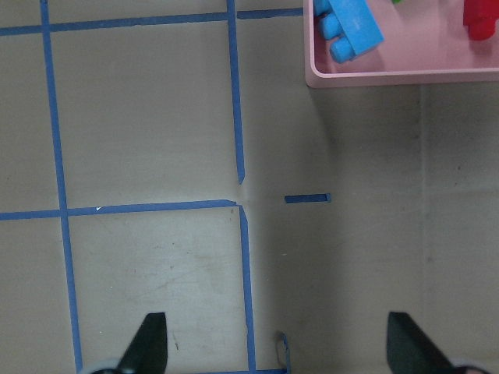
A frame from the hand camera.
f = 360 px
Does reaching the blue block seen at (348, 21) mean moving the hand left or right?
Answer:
right
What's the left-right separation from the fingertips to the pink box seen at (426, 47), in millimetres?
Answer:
208mm to the right
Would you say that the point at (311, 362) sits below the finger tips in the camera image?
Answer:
yes
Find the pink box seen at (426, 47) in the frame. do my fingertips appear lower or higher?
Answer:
lower
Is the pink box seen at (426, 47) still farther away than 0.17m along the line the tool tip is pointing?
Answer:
yes
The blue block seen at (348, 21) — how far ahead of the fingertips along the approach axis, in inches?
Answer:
12in
